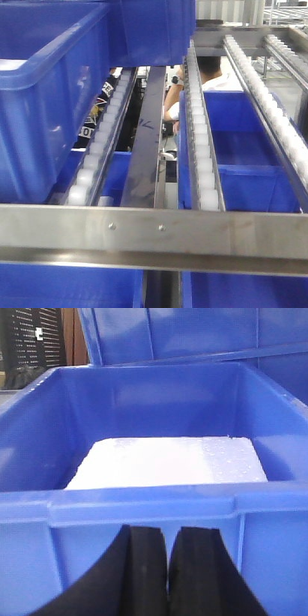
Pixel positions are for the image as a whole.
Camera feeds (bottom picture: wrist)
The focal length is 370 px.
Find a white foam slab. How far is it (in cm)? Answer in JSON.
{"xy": [167, 462], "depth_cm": 49.9}
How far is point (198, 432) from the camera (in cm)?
70.2
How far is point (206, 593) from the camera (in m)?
0.09
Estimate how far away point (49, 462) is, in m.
0.55
